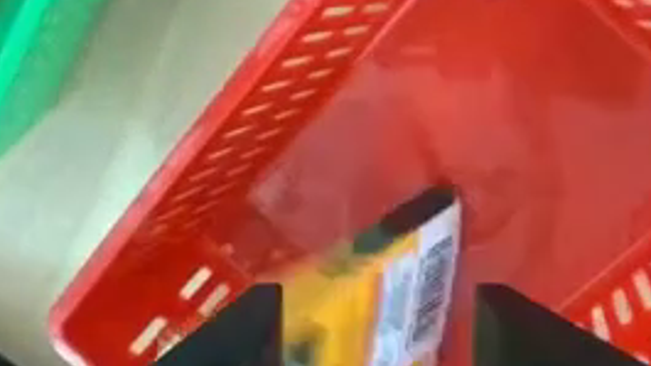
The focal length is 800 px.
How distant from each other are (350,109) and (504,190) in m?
0.05

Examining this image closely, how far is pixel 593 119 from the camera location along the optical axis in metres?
0.20

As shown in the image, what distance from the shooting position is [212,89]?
22.1 centimetres

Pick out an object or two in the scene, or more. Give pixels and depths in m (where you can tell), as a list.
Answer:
- small yellow printed box [374,347]
- red plastic slotted basket [541,200]: 0.207 m

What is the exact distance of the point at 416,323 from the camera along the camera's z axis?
19.6 cm

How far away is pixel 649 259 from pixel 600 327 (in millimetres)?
21

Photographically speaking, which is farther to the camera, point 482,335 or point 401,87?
point 401,87

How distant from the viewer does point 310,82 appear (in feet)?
0.61

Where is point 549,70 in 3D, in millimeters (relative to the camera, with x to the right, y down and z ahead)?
(54, -28, 196)

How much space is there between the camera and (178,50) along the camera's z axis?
0.720 ft

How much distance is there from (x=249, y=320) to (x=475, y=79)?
12.6 cm

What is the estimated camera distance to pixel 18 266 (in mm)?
258

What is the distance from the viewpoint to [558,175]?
204 millimetres

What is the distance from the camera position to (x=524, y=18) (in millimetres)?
193

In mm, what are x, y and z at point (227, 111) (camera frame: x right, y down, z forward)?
(-20, -14, 156)

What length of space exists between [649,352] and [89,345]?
0.420 ft

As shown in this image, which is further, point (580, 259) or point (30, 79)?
point (580, 259)
